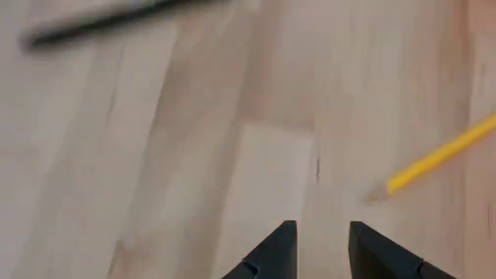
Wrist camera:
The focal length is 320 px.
Operator: Does the yellow pencil at (485, 125) sit on the left-hand side of the gripper in this picture?
Robot: no
Operator: Does the black pen at (103, 23) sit on the left-hand side of the gripper in this picture?
Robot: yes
Operator: How far is the black pen at (103, 23) from me, looking through this camera?
Robot: Looks like 19.2cm.
Operator: Still short of the yellow pencil at (485, 125) after the jaws advance 19cm straight ahead?
Robot: no
